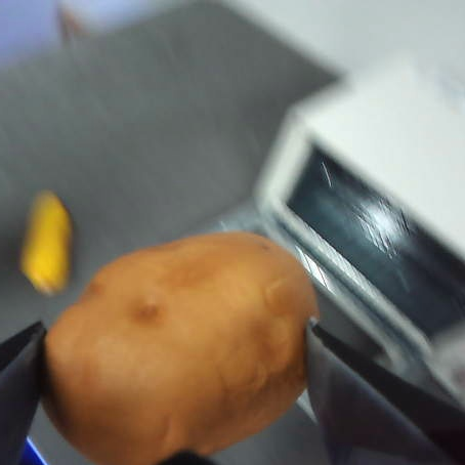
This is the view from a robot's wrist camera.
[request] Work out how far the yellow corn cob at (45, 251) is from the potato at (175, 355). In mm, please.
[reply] The distance is about 489 millimetres.
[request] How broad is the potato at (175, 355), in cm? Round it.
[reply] The potato at (175, 355): about 8 centimetres.
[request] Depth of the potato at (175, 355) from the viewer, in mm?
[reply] The camera is 103 millimetres from the potato at (175, 355).
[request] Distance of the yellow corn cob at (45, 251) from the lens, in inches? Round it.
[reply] 22 inches or so.
